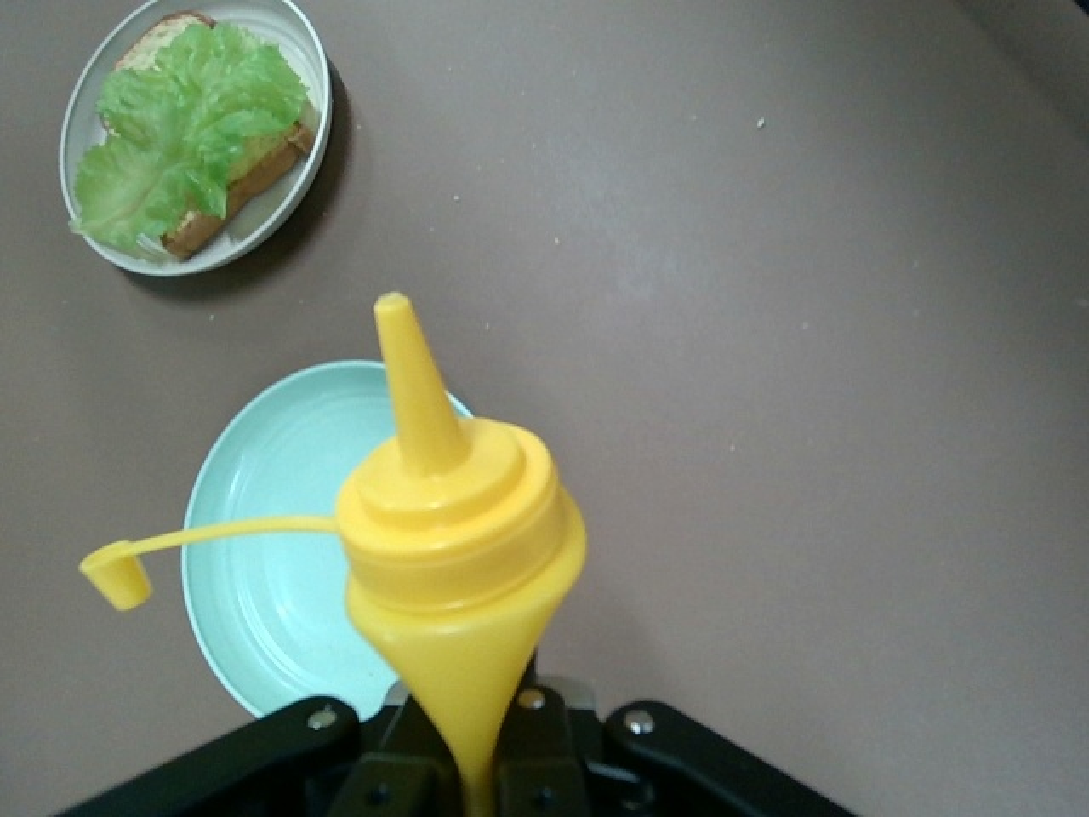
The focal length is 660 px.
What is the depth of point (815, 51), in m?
0.351
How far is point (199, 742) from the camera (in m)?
0.380
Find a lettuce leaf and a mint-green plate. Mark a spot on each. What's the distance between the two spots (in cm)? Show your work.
Lettuce leaf: pixel (222, 89), depth ≈ 39.4 cm
Mint-green plate: pixel (278, 639), depth ≈ 36.7 cm
Offset across the image ≈ 32.5 cm
Depth offset = 39.4 - 36.7 = 2.7 cm
Distance = sqrt(offset across the image^2 + depth offset^2) = sqrt(32.5^2 + 2.7^2) = 32.6 cm
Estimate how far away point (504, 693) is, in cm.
11.2
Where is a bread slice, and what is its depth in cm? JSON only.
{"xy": [274, 154], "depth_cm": 40.0}
